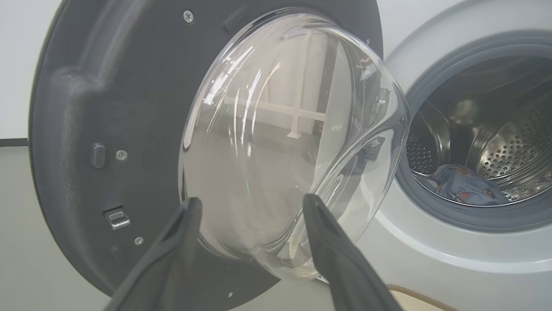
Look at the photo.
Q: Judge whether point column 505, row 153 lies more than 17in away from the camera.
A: yes
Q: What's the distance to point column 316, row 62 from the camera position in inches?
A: about 8.2in
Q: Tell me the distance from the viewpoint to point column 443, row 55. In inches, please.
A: about 16.2in
